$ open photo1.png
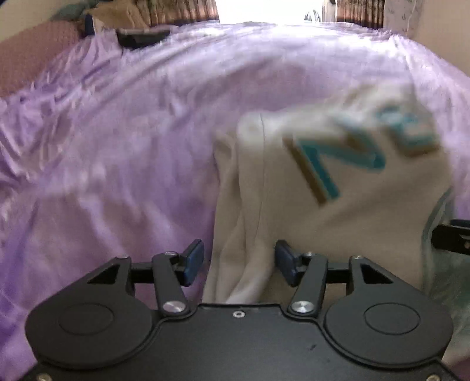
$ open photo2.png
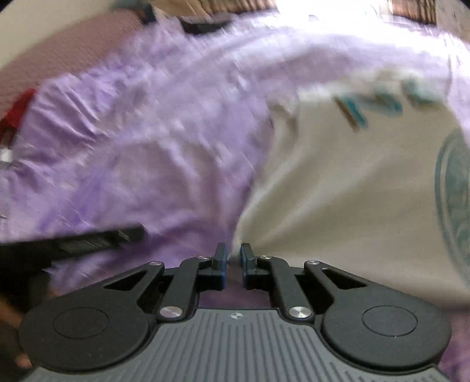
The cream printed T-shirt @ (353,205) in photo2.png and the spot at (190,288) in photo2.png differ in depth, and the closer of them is the spot at (190,288) in photo2.png.
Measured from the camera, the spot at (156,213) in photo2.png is 10 inches away.
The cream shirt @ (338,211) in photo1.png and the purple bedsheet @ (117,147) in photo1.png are 11 inches apart.
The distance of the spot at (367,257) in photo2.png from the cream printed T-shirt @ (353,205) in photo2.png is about 2 inches.
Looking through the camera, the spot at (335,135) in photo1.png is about 7 inches away.
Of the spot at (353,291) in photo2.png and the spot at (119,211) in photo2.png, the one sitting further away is the spot at (119,211) in photo2.png.
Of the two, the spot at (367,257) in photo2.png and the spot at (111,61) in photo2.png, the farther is the spot at (111,61) in photo2.png.
